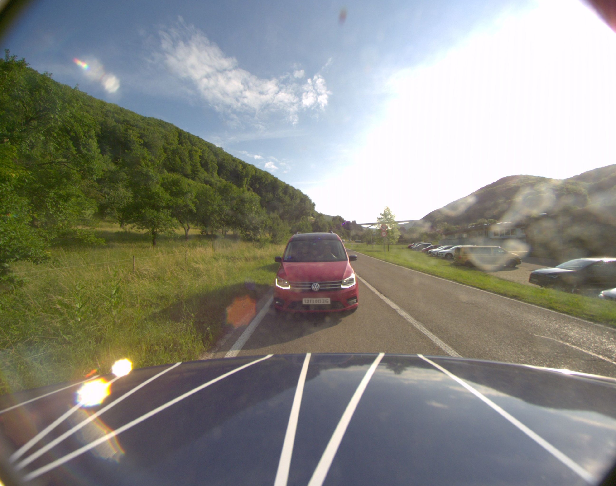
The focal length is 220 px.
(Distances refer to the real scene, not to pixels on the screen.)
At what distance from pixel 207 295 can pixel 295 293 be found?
3352 millimetres

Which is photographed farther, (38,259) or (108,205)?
(108,205)

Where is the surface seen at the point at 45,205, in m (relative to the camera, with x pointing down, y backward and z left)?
(-1.61, -8.69, 10.57)

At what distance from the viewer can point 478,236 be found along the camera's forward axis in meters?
53.8

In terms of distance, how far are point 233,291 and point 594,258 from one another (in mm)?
32477

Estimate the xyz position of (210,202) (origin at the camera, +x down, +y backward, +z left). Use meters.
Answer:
(-4.83, -24.34, 11.06)

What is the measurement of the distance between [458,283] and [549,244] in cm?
2901

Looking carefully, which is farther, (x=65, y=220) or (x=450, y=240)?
(x=450, y=240)

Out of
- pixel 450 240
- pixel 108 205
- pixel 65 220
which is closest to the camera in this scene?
pixel 65 220

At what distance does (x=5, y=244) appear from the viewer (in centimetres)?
372

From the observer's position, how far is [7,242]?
11.9 feet

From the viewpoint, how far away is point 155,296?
5552 millimetres

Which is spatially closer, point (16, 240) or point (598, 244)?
point (16, 240)

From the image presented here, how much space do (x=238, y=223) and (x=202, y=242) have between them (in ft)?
18.1

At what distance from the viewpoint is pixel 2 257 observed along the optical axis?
3.17 metres

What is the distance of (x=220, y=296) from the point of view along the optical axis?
561cm

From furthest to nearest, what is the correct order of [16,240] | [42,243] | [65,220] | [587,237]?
[587,237]
[65,220]
[42,243]
[16,240]

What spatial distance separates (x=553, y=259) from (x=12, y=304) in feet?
124

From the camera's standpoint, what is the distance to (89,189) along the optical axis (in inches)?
391

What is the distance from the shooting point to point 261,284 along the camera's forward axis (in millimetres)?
7874

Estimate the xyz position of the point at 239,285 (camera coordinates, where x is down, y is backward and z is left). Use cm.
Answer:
(128, -686, 222)

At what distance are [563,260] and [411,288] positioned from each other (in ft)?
89.1

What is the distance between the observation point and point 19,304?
5.09 m
